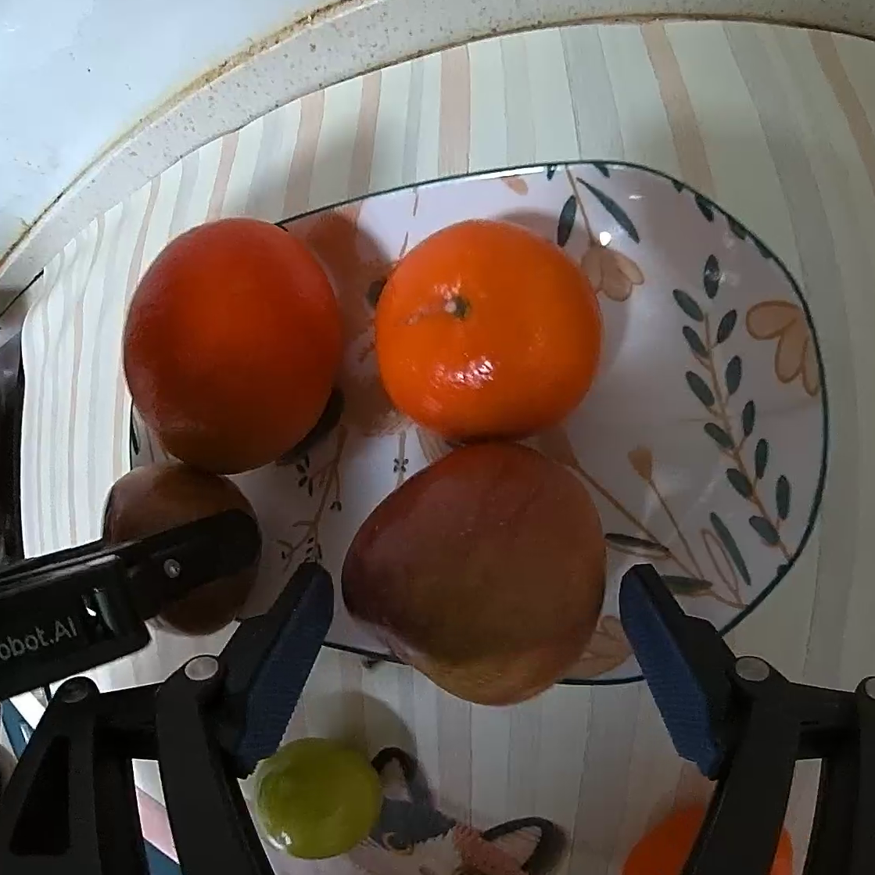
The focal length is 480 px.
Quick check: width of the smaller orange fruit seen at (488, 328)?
0.058 meters.

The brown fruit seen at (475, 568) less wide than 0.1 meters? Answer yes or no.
Yes.

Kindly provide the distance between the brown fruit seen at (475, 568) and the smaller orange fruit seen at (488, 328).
0.054 meters.

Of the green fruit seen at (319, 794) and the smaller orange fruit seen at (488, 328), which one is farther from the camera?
The green fruit.

